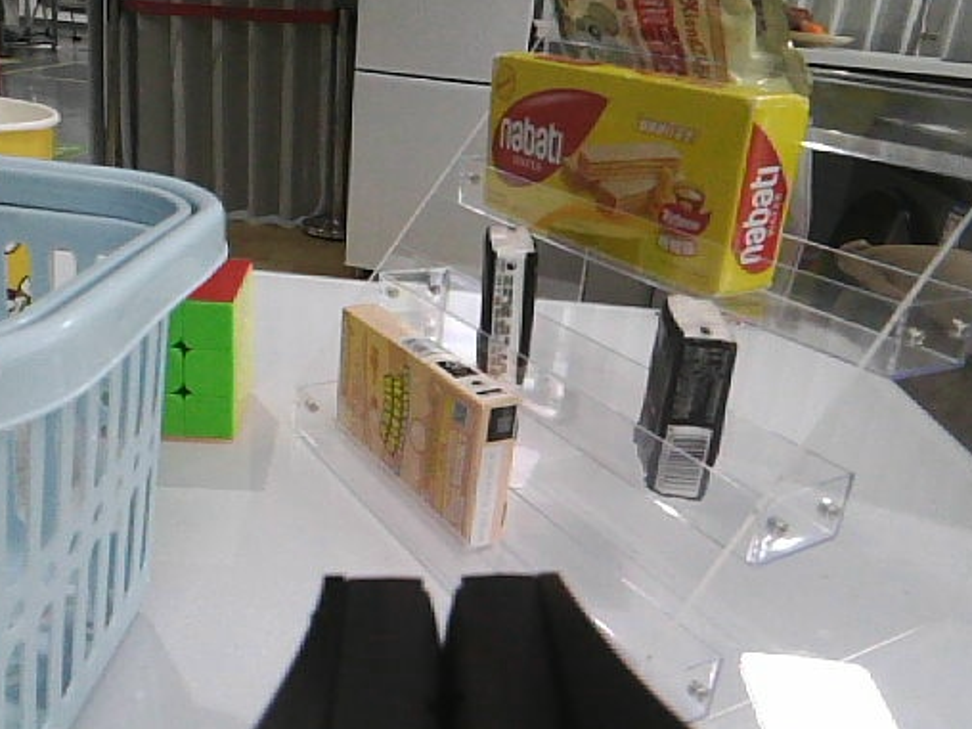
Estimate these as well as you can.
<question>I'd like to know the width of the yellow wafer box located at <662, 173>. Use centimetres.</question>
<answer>I'd put it at 8.9 centimetres.</answer>
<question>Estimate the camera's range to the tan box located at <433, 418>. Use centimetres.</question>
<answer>It's roughly 49.0 centimetres from the lens.</answer>
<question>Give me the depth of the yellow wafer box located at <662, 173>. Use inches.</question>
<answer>It's about 17.7 inches away.</answer>
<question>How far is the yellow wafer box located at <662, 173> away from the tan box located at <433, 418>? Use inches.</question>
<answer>Straight line: 6.5 inches.</answer>
